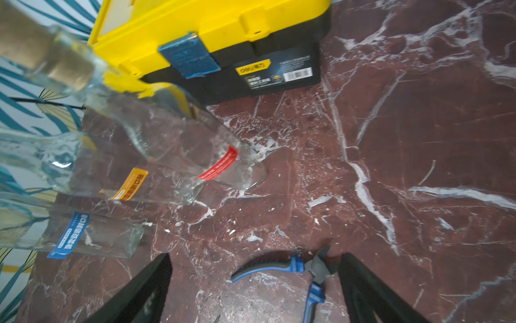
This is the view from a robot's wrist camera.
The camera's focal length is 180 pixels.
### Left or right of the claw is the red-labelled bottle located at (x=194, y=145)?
From what I can see, left.

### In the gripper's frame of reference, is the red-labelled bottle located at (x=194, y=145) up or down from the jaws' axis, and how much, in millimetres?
Move 24 mm up.

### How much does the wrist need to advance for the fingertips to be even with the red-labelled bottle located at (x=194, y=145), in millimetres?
I'd say 92 mm.

